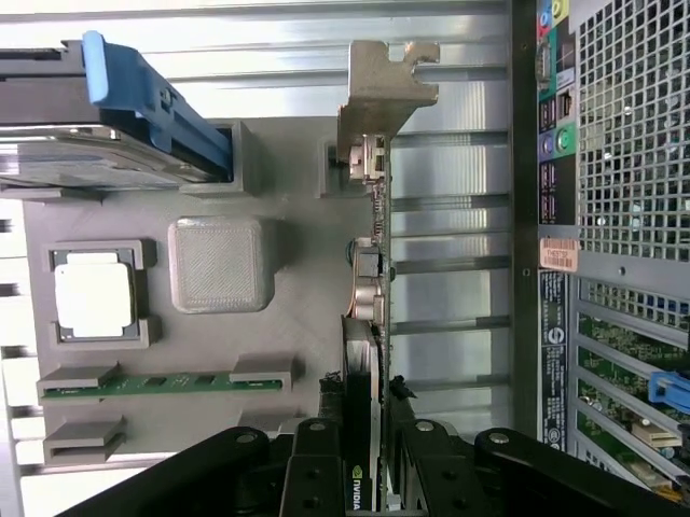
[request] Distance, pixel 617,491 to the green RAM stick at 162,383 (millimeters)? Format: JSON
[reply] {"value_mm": 235}
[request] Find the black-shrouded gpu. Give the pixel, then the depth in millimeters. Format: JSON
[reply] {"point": [362, 399], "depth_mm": 135}
